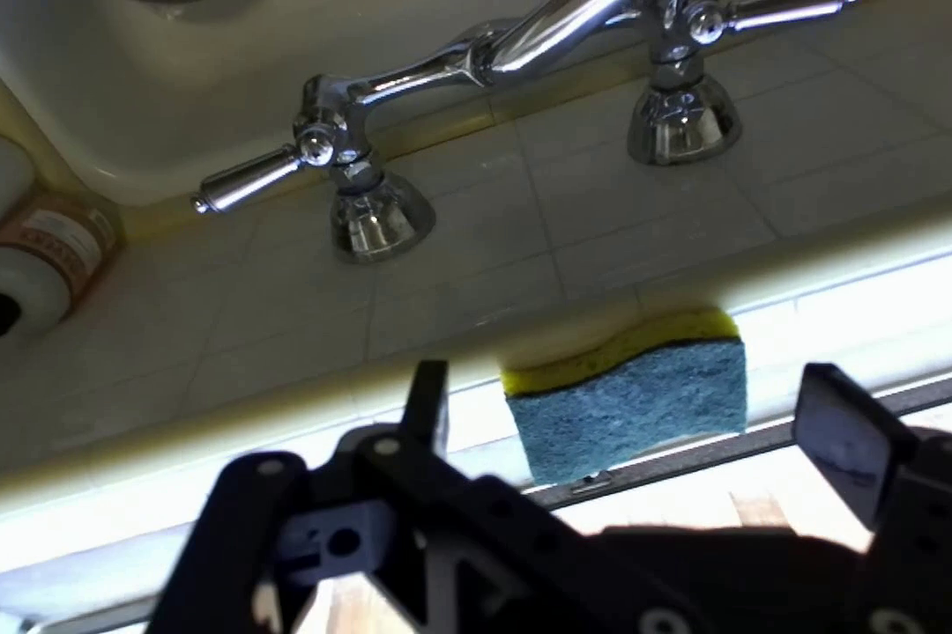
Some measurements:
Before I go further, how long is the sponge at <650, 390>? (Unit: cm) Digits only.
11.1
